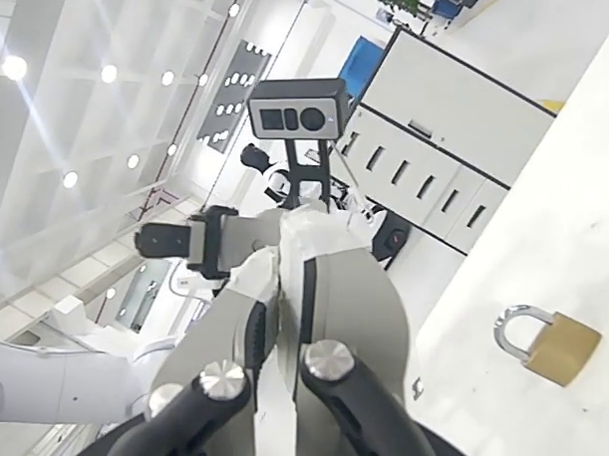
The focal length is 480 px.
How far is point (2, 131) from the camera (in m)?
4.178
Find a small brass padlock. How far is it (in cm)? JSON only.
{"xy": [564, 342], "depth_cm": 31.7}
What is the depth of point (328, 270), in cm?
10.1
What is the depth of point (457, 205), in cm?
239.2
